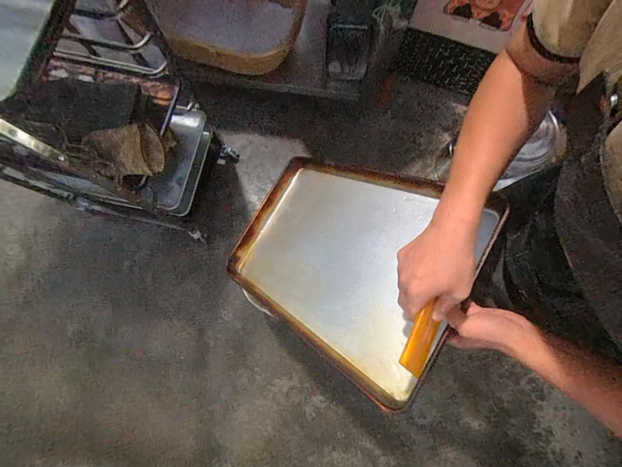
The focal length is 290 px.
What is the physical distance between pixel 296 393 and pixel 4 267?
1536mm

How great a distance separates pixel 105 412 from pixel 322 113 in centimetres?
174.0

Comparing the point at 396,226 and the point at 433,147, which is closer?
the point at 396,226

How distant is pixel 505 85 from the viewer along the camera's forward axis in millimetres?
376

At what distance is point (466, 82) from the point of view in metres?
1.501

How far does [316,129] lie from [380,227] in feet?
3.571

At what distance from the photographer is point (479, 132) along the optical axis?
0.383 m

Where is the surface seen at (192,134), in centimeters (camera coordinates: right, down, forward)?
(-49.8, -41.3, 123.0)

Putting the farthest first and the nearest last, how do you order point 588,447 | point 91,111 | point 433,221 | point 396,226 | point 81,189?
point 588,447
point 81,189
point 91,111
point 396,226
point 433,221

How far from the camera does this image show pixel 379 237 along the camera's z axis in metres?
0.689

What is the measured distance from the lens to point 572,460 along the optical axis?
128.8cm

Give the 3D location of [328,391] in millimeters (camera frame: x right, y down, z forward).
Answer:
(76, 704, 1310)

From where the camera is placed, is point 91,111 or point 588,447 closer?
point 91,111

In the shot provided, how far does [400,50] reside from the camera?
4.374ft

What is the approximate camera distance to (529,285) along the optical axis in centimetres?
45.6

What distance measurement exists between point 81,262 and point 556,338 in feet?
6.835

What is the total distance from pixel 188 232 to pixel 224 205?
0.216m

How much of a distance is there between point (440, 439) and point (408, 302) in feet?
4.216

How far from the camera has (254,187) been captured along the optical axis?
1.539m

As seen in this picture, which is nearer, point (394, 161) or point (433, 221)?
point (433, 221)

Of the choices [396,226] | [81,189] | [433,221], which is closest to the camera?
[433,221]

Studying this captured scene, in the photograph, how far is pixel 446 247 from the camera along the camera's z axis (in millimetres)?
362

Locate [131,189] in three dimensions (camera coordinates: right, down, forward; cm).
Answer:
(-56.0, -13.8, 91.1)
